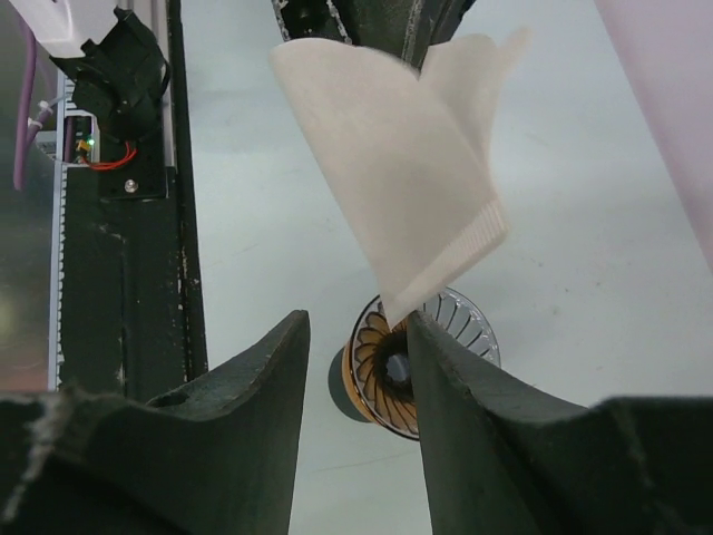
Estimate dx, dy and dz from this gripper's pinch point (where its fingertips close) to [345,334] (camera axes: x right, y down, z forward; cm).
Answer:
(-1.7, 5.8, 35.2)

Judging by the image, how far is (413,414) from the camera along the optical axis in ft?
1.091

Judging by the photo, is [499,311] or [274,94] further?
[274,94]

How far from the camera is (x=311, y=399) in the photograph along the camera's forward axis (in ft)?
1.548

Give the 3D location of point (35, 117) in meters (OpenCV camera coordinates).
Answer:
(-0.387, -0.181, 0.511)

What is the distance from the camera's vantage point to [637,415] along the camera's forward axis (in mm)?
33

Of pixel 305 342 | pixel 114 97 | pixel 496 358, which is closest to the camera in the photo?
pixel 305 342

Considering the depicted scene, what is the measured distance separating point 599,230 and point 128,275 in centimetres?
61.2

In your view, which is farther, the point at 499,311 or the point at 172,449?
the point at 499,311

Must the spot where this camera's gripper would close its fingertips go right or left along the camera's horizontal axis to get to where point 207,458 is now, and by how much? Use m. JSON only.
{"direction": "left", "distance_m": 0.018}

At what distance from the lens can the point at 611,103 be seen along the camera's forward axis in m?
0.698

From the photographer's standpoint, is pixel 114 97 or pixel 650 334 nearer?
pixel 114 97

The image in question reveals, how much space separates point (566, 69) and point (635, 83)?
12.3cm

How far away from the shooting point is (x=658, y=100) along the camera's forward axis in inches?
26.86

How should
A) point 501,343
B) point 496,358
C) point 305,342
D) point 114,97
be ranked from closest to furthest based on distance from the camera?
1. point 305,342
2. point 496,358
3. point 114,97
4. point 501,343

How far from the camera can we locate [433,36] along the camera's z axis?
0.167 m

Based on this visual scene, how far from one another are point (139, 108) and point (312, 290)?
274mm

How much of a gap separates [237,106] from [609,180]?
54.5 cm

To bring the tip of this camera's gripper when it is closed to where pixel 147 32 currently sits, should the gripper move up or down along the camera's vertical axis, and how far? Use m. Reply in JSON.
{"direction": "up", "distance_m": 0.249}

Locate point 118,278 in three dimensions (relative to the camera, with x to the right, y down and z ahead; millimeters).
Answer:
(-264, 9, 471)

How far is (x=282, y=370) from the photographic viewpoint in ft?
0.320

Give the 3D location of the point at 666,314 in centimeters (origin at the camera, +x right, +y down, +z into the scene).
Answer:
(41.7, 6.1, 58.9)

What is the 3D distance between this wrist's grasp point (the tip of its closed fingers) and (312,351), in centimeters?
35.1

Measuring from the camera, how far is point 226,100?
569mm

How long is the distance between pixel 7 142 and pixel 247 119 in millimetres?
274

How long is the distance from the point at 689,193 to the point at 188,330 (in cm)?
72.8

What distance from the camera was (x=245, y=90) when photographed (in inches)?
22.80
